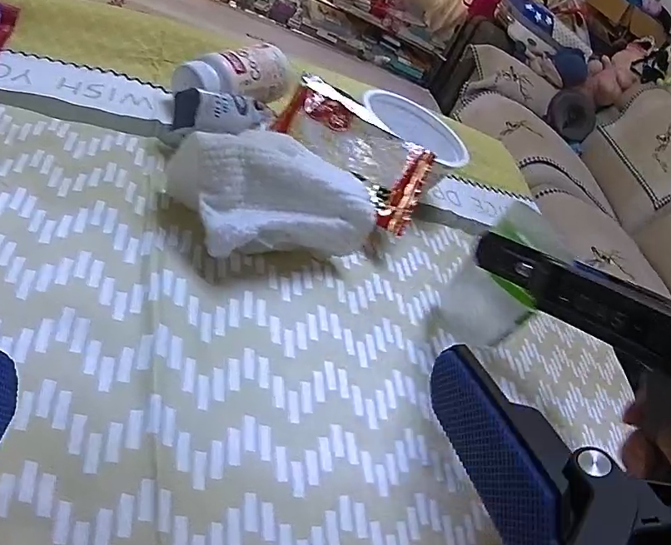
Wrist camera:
the surface at (360, 393) depth value ... 25.1cm.
the surface at (229, 522) depth value ... 17.5cm.
the surface at (431, 133) depth value ... 41.2cm.
the surface at (518, 483) depth value ... 8.6cm.
the surface at (116, 267) depth value ... 22.4cm.
